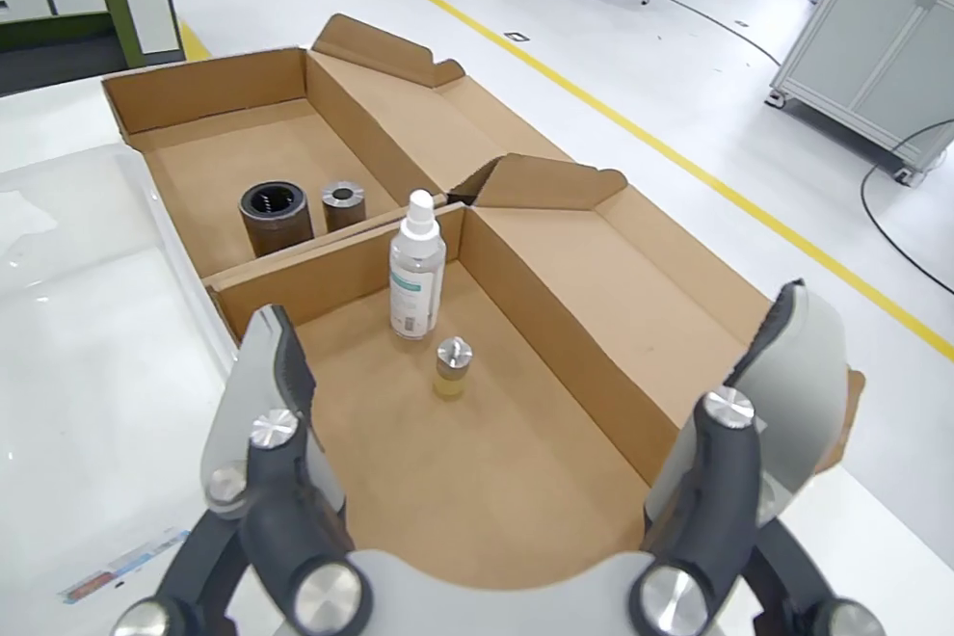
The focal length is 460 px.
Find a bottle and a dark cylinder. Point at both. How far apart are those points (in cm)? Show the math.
Bottle: pixel (417, 275), depth ~ 33.6 cm
Dark cylinder: pixel (276, 217), depth ~ 36.3 cm
Gap across the image ~ 12.9 cm
Depth gap = 36.3 - 33.6 = 2.7 cm
Distance = sqrt(gap across the image**2 + depth gap**2) = sqrt(12.9**2 + 2.7**2) = 13.2 cm
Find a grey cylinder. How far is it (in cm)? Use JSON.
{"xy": [344, 206], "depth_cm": 41.4}
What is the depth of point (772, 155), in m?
2.270
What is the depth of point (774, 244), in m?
1.712
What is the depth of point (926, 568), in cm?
36.1
